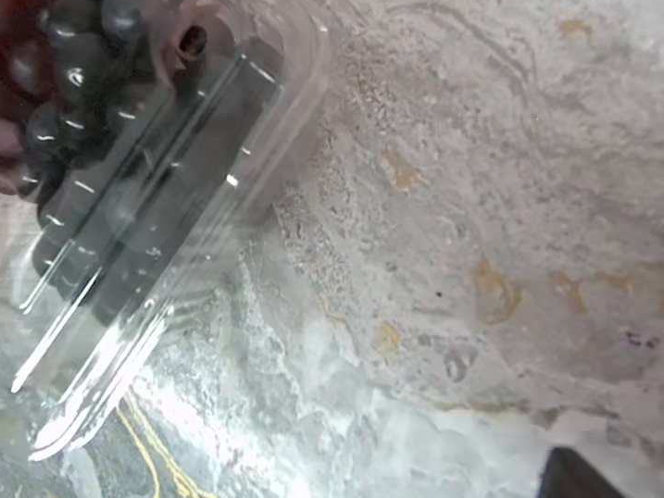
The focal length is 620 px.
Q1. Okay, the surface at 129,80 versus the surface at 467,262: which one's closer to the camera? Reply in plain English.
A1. The nearer one is the surface at 129,80.

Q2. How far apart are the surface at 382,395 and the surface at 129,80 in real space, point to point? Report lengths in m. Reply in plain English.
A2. I get 0.113 m.

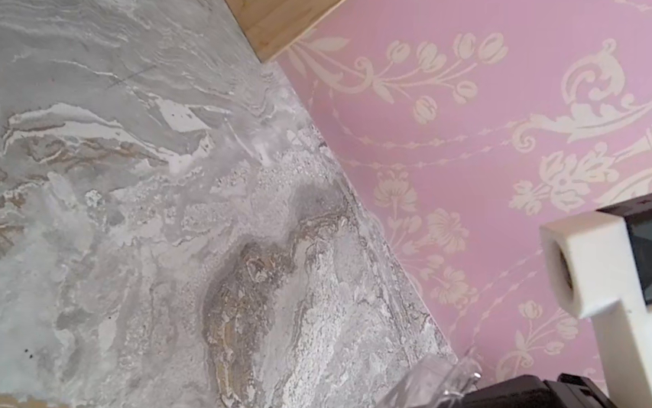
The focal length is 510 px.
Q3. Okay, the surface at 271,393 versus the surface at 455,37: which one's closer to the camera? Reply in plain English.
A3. The nearer one is the surface at 271,393.

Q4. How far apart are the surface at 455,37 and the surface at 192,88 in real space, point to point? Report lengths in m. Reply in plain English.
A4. I get 0.240 m.

